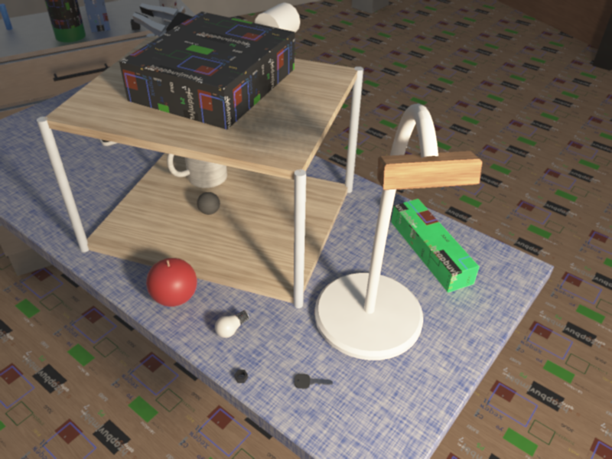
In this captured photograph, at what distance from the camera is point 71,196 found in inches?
34.34

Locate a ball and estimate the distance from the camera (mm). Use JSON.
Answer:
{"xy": [208, 203], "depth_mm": 973}

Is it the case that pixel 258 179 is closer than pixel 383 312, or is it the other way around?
pixel 383 312

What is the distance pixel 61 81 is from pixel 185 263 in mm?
1155

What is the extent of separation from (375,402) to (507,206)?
171.9 cm

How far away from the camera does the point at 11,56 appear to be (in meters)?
1.629

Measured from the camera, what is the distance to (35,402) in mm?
1595

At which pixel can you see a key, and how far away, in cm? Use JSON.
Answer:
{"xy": [307, 381], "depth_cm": 76.4}

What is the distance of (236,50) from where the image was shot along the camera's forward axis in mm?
816

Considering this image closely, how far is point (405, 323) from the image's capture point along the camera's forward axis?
2.693 feet

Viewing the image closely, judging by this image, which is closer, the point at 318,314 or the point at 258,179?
the point at 318,314

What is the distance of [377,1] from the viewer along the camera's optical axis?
12.230 ft

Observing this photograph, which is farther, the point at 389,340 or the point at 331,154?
the point at 331,154

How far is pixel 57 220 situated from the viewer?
1.001 metres

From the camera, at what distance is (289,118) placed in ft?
2.622

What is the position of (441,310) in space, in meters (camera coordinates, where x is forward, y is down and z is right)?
(0.865, 0.122, 0.204)

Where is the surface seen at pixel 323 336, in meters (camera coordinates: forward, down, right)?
(0.814, 0.153, 0.026)

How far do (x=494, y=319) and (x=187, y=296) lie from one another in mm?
456

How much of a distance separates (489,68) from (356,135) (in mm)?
2489
